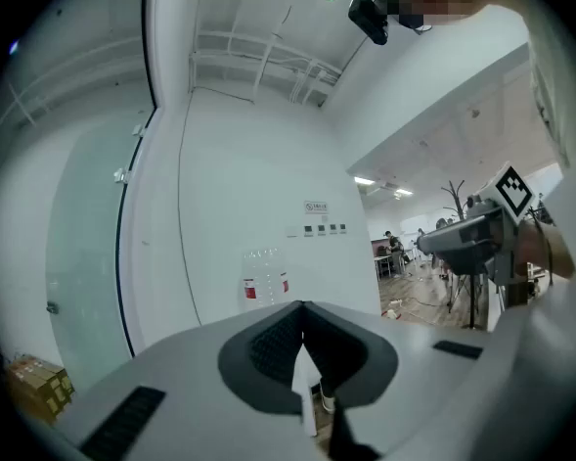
Input: Pixel (313, 277) or pixel (359, 209), farther from camera?
Output: pixel (359, 209)
Input: What's the depth to pixel (350, 257)? Use mm.
Output: 1197 millimeters
Input: By how much does the camera's distance to pixel (410, 298) exceed its distance to pixel (297, 105)? Use mm.
Output: 505 millimeters
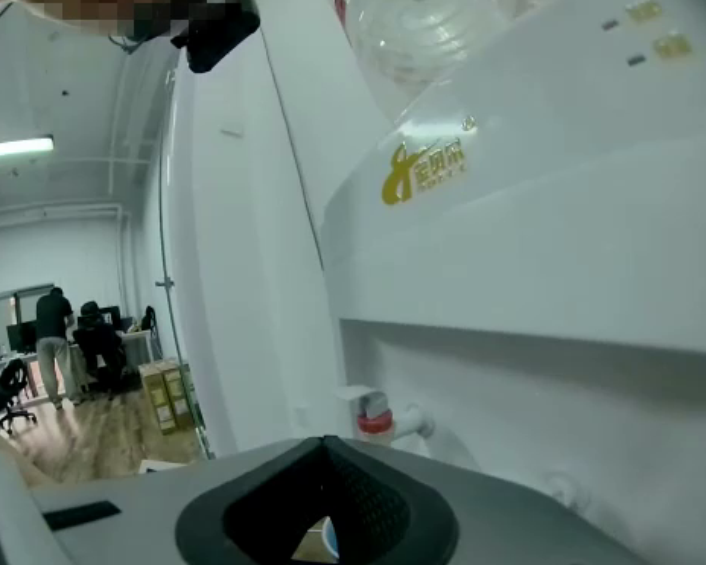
Input: Pixel (225, 434) or pixel (152, 299), farther from camera?
Output: pixel (152, 299)
Input: What's the depth to pixel (207, 294)? Use mm.
Output: 532 millimeters
Input: By how much does the camera's distance to pixel (140, 277) exceed its distance to pixel (327, 116)? Use mm.
Output: 2307 millimeters
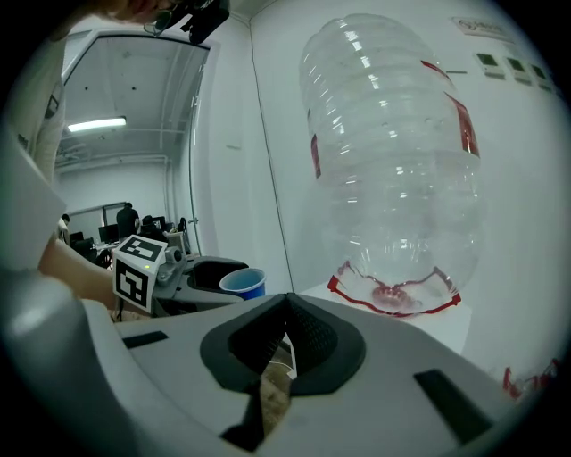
Input: Pixel (314, 267) or pixel (239, 145), farther from camera?
Output: pixel (239, 145)
Input: What's the depth to pixel (307, 128)? Use mm.
Output: 407 millimeters
Input: By how much does the camera's distance to pixel (272, 194) exceed its distance to pixel (169, 289)? Use mm.
Output: 435 millimeters
